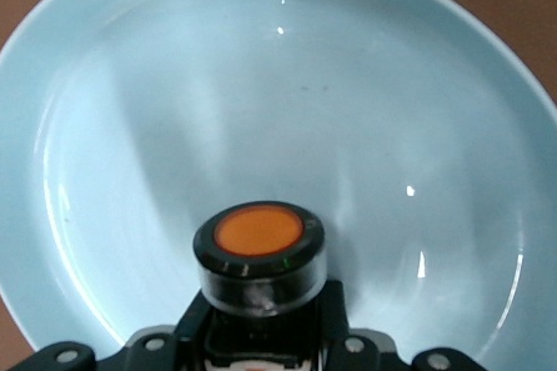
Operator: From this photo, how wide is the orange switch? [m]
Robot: approx. 0.031 m
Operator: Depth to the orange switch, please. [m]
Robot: approx. 0.117 m
